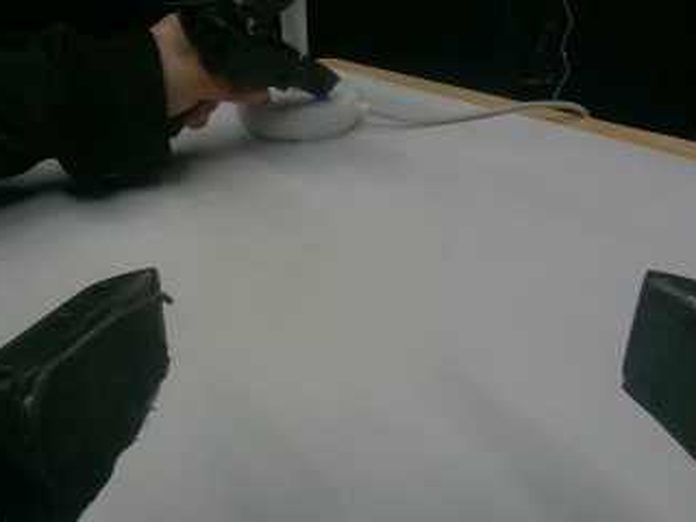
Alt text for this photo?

A person's hand and a dark gripper reach toward a round white device on a pale tabletop.

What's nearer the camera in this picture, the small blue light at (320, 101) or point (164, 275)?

Point (164, 275)

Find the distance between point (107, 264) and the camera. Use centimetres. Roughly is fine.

27 centimetres

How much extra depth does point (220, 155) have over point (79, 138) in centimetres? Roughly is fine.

8 centimetres

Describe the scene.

Two dark gripper jaws frame a mostly empty, pale work surface. Near the far edge, a hand in a dark sleeve is beside a round white object with a cable, along with another dark gripper-like tool. The background is very dark.

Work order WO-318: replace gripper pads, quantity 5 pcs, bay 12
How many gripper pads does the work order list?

The work order lists 5 pcs of gripper pads.

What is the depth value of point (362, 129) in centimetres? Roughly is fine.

44 centimetres

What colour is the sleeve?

Black

